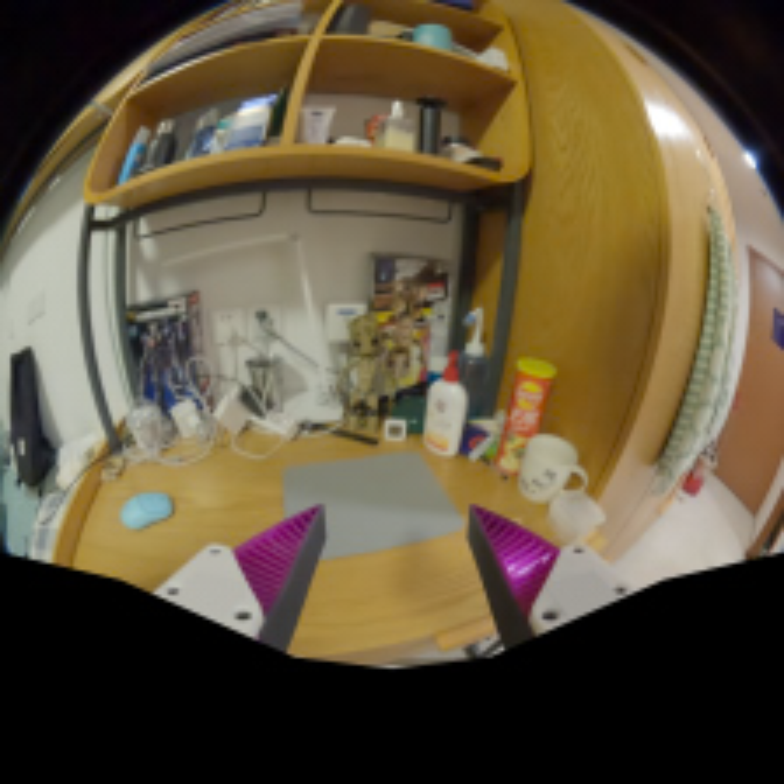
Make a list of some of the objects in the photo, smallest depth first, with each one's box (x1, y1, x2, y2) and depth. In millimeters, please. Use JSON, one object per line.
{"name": "white mug", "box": [518, 434, 588, 504], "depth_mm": 430}
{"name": "red chip canister", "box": [497, 357, 556, 476], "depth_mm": 452}
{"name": "gray mat", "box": [284, 452, 466, 560], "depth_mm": 469}
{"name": "white bottle", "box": [424, 350, 469, 455], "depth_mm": 541}
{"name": "small white cube", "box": [385, 416, 406, 441], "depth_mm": 631}

